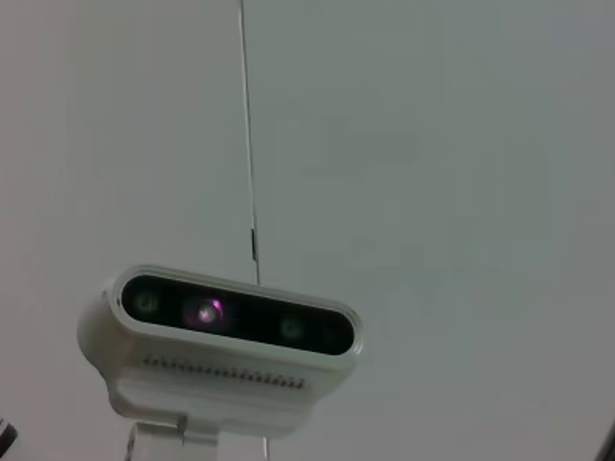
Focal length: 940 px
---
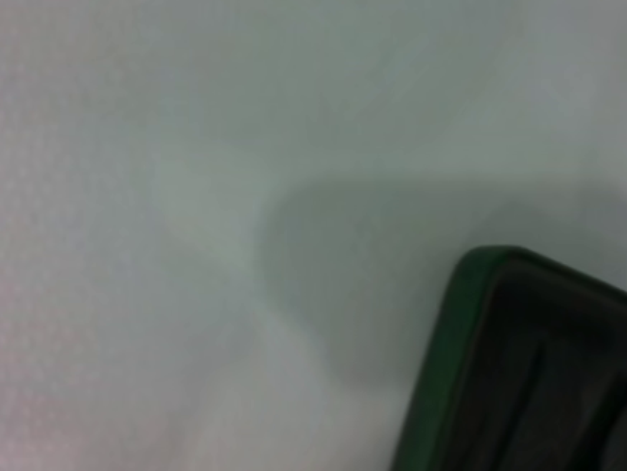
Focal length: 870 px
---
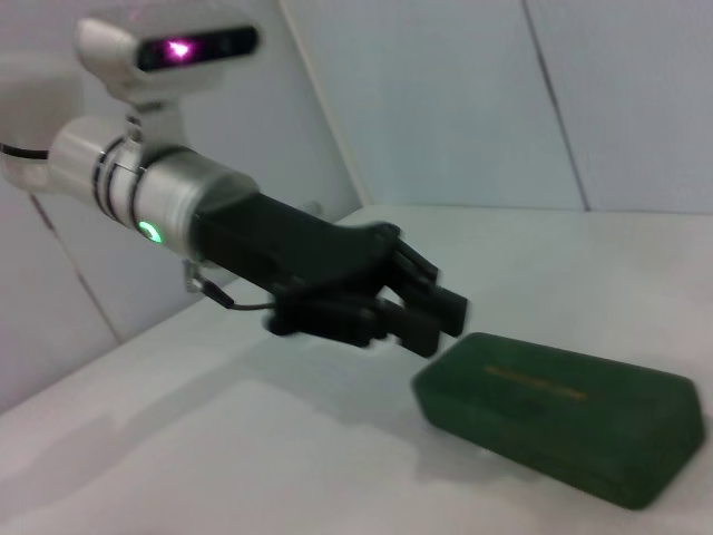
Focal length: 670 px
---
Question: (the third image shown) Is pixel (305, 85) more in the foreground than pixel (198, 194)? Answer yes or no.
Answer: no

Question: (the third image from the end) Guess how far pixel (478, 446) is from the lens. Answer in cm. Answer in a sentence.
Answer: I'd estimate 83.0 cm.

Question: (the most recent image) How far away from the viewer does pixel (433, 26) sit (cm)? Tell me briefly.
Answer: Close to 75.9 cm.

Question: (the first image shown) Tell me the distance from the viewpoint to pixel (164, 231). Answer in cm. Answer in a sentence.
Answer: I'd say 79.5 cm.

